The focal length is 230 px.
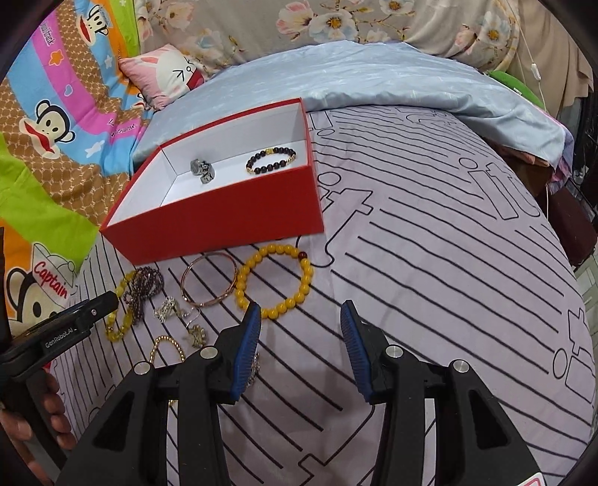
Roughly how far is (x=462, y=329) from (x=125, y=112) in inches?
39.14

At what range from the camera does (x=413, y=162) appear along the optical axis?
22.9 centimetres

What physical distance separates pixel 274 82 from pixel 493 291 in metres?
0.615

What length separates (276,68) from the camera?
25.17 inches

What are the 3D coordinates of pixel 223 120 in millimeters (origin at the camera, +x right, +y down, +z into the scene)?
(-106, -182, 271)

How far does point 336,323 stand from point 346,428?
0.072 meters

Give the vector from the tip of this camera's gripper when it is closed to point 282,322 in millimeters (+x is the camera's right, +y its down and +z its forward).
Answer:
(-14, 13, 30)

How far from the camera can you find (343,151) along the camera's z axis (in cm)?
26.6

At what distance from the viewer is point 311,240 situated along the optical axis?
19.5 cm

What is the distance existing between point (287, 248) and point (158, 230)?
120 mm

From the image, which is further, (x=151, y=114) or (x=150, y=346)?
(x=151, y=114)

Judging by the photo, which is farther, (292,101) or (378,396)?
(292,101)

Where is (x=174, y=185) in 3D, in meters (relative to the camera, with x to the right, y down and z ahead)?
(-0.196, -0.104, 0.314)

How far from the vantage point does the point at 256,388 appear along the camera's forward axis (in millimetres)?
133

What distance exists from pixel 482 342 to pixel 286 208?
175mm

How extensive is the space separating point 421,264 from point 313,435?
0.464 ft

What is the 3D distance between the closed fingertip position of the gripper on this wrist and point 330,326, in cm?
3.1

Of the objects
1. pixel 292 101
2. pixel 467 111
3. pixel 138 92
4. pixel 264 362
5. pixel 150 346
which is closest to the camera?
pixel 264 362

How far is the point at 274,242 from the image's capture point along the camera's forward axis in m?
0.202

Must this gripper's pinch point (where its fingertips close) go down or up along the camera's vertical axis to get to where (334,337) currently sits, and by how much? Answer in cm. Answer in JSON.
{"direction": "down", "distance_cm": 2.0}

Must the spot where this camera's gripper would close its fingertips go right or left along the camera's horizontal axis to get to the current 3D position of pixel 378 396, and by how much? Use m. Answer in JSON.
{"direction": "right", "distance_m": 0.025}

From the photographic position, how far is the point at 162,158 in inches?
11.57

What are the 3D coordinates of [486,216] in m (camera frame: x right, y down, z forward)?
(0.176, -0.033, 0.166)

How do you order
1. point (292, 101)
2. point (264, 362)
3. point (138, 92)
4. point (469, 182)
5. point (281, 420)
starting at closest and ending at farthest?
point (281, 420)
point (264, 362)
point (469, 182)
point (292, 101)
point (138, 92)

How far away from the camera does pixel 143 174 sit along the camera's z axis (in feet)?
0.834

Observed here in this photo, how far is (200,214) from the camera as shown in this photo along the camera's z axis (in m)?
0.170

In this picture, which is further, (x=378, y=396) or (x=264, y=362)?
(x=264, y=362)
